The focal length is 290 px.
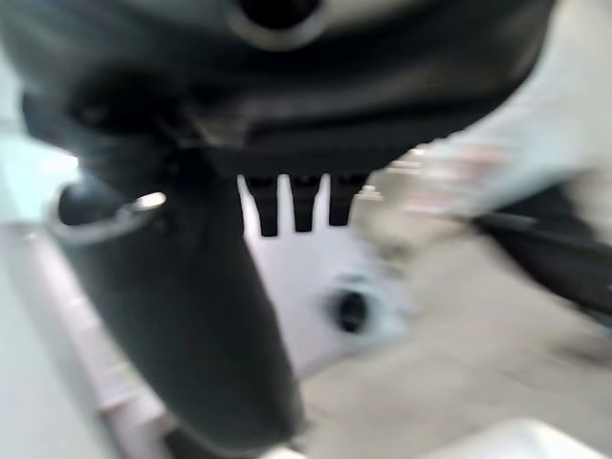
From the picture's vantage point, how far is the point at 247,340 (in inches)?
4.64

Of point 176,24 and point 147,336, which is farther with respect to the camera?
point 147,336

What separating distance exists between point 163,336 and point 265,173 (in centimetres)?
7.1

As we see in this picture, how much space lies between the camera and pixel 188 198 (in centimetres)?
8.3

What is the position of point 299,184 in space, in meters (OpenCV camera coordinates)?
(-0.002, -0.020, 0.103)

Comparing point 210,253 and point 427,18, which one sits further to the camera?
point 210,253

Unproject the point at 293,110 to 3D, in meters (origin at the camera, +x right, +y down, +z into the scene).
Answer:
(-0.002, -0.024, 0.054)

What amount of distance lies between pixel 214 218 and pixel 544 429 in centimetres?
34.7

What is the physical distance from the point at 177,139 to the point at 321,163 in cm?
3.3

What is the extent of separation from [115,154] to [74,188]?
1.22 inches

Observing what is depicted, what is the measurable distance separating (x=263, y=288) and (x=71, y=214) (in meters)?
0.070

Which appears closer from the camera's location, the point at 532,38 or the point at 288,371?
the point at 532,38

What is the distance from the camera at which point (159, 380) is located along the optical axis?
11.4cm

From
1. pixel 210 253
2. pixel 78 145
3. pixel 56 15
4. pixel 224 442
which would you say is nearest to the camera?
pixel 56 15

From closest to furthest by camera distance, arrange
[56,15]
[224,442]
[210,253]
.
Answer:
[56,15]
[210,253]
[224,442]

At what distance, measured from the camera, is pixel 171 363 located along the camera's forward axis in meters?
0.109

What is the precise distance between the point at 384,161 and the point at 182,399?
0.120 meters

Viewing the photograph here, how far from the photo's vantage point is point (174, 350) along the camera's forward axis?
0.348ft

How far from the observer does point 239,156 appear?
6.8 centimetres

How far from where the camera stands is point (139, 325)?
9.8 centimetres

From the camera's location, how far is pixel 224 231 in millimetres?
95

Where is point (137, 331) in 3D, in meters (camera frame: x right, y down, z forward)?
(-0.058, 0.032, 0.100)

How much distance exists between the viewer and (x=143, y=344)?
0.339 feet
